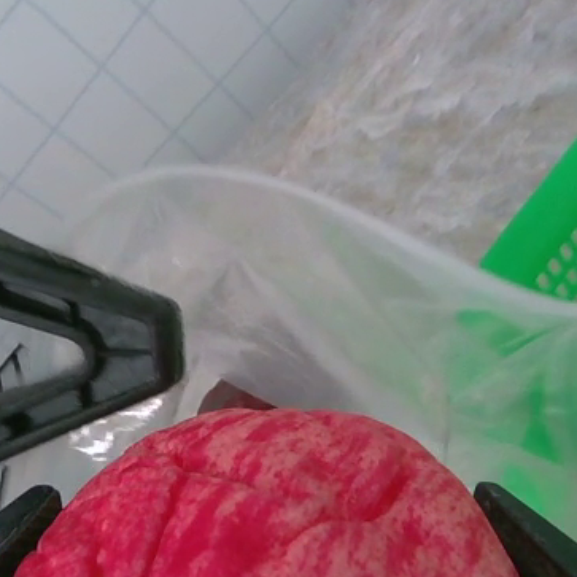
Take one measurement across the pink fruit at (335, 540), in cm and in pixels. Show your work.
True span ≈ 5.2 cm
Endpoints: (42, 540), (496, 540)
Apparent span = 496 − 42 = 454 px
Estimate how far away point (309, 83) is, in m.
0.562
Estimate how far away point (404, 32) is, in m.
0.510
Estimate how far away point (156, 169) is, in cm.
62.5
